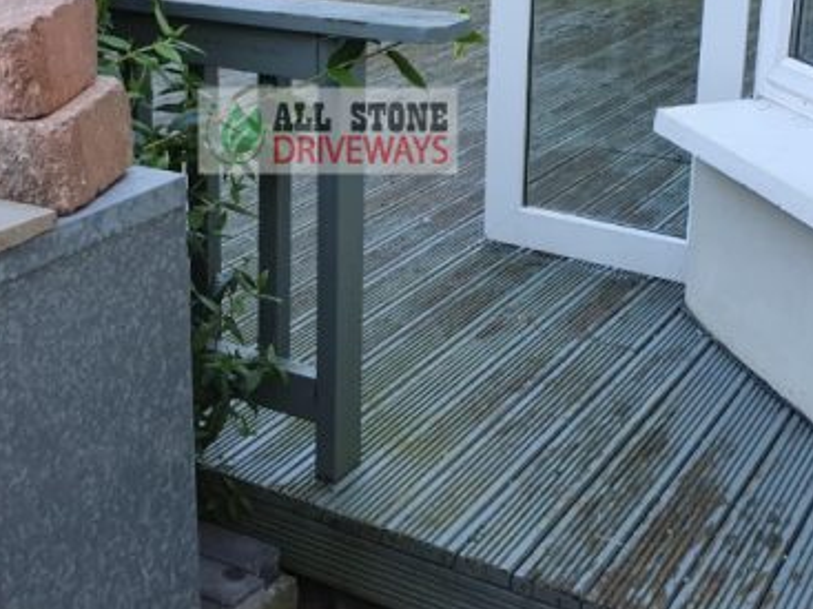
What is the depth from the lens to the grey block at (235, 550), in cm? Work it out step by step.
Edges: (198, 548), (281, 567)
Real size across the line of sight ≈ 15.5 cm
Size in the image = √((281 − 198)² + (567 − 548)²) = 85 px
Focal length ≈ 1240 px
Depth = focal length × real size ÷ size in the image = 1240 × 15.5 ÷ 85 = 226.1 cm
